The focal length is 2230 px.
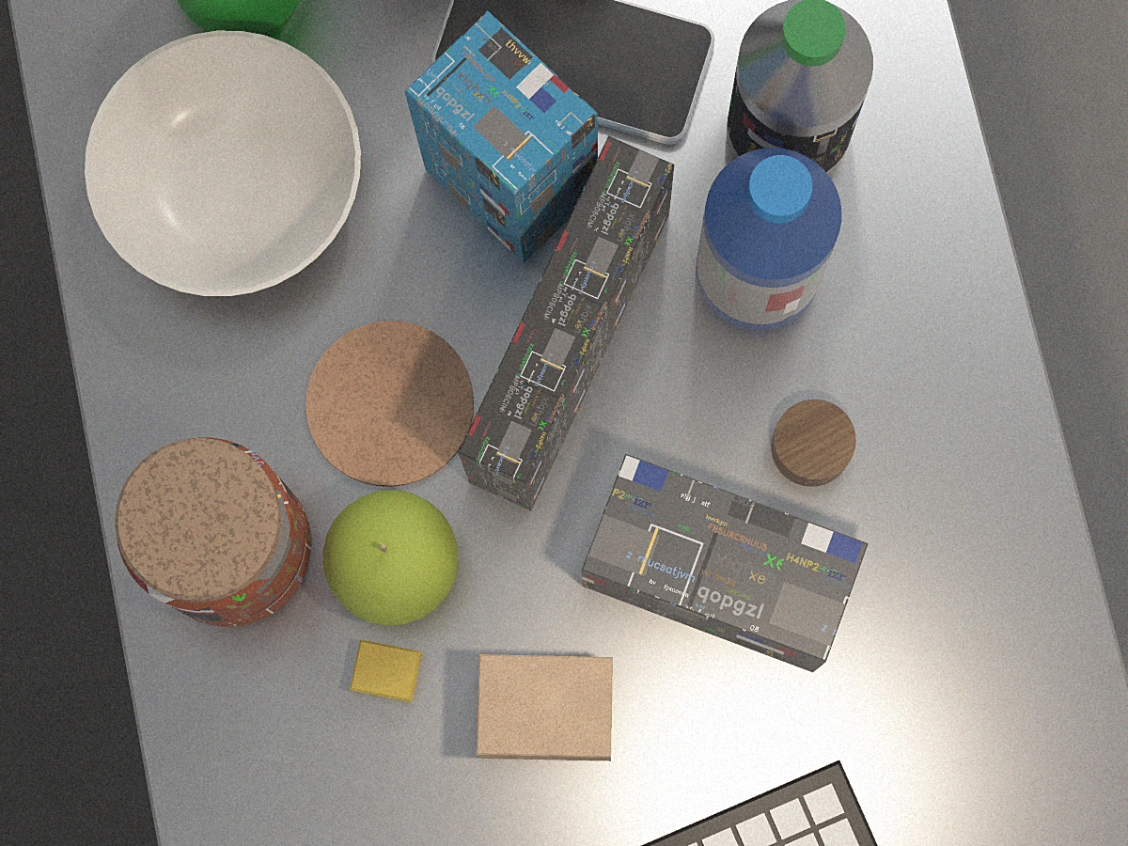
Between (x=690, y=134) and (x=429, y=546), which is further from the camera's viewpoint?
(x=690, y=134)

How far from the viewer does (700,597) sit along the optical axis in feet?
3.656

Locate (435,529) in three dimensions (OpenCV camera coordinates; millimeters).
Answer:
(-66, 55, 1142)

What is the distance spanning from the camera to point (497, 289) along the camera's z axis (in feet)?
4.004

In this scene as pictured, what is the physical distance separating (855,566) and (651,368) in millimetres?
170

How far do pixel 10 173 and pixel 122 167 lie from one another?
916mm

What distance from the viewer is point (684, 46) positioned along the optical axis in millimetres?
1236

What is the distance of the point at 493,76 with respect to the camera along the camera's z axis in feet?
3.619

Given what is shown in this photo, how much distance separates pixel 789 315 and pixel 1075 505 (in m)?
0.184

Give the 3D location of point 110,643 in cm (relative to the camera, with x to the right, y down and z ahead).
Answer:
(-40.6, 19.7, 200.2)

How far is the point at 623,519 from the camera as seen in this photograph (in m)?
1.122

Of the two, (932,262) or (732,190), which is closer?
(732,190)

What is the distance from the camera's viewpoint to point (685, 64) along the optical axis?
1234 millimetres

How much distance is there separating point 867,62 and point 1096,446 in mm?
749

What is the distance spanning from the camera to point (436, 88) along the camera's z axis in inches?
43.40

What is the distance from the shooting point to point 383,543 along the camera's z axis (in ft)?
3.709
